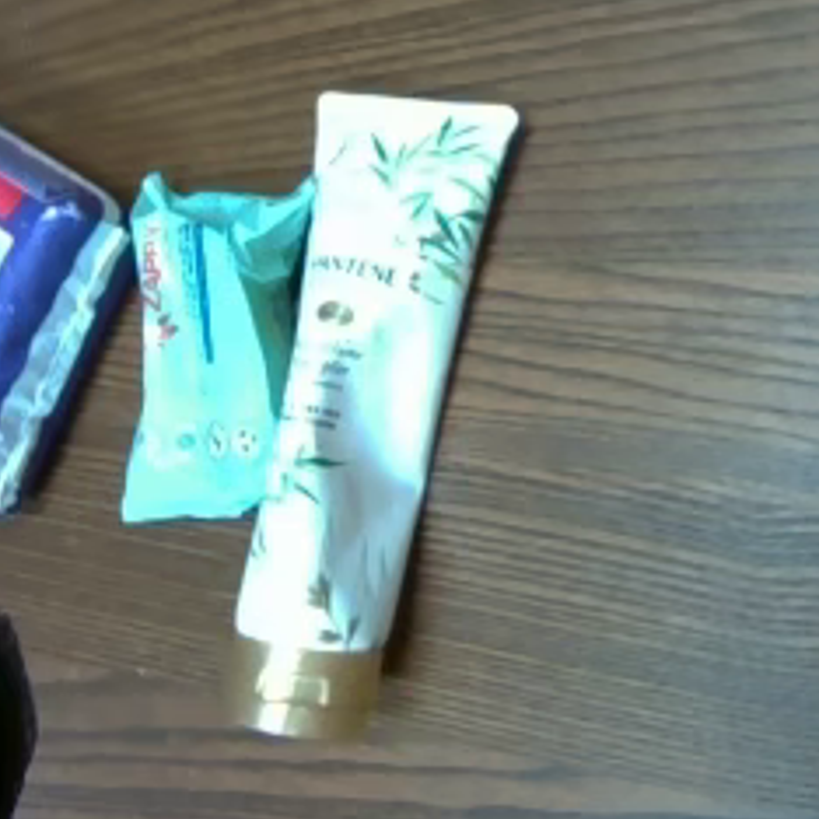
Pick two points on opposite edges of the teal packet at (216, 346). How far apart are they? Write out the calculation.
Physical size ≈ 11.7 cm
Opposite edges: (209, 516), (224, 194)
Size in pixels = √((224 − 209)² + (516 − 194)²) = 322 px
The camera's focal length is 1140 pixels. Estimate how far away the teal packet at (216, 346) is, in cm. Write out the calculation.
Depth = focal length × physical size / size in pixels = 1140 × 11.7 / 322 = 41.4 cm
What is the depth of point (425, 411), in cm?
38.5
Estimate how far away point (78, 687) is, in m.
0.436
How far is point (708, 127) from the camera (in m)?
0.380
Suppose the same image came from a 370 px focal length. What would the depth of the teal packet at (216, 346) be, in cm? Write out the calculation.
Depth = focal length × physical size / size in pixels = 370 × 11.7 / 322 = 13.4 cm
